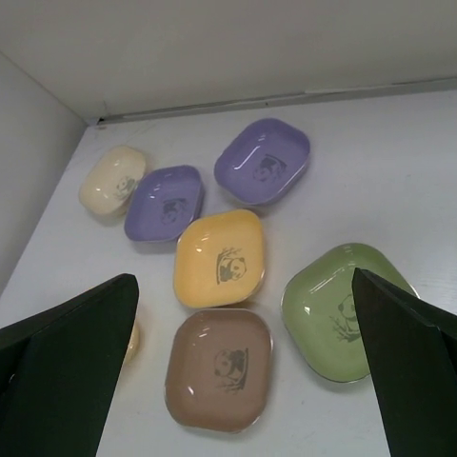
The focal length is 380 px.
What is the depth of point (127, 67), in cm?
71.8
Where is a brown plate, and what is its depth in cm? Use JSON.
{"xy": [216, 383], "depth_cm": 48.3}
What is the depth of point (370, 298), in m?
0.128
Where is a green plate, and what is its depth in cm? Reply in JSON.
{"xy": [318, 313], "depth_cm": 46.8}
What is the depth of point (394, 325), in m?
0.105
